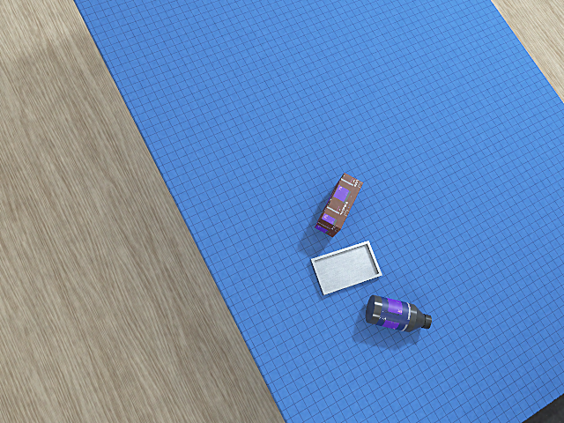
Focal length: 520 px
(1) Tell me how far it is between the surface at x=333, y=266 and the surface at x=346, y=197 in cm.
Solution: About 15.2 centimeters
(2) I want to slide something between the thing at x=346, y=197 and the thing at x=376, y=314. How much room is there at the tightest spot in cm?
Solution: About 14.9 centimeters
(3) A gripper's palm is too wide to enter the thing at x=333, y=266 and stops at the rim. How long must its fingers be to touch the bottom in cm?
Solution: About 0.8 centimeters
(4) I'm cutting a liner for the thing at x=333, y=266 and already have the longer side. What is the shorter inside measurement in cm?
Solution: About 7.0 centimeters
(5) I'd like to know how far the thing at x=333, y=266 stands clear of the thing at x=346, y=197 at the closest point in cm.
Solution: About 3.2 centimeters
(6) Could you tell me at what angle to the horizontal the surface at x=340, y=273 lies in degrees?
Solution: About 0°
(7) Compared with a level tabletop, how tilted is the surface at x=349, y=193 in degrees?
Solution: About 0°
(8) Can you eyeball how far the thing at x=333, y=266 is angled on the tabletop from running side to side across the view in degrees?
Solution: About 19°
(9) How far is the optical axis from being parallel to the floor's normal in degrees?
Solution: About 19°
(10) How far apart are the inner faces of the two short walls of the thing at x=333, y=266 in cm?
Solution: About 12.8 centimeters
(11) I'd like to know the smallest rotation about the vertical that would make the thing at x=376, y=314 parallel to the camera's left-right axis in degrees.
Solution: About 12°
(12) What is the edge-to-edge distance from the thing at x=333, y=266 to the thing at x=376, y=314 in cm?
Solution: About 3.5 centimeters
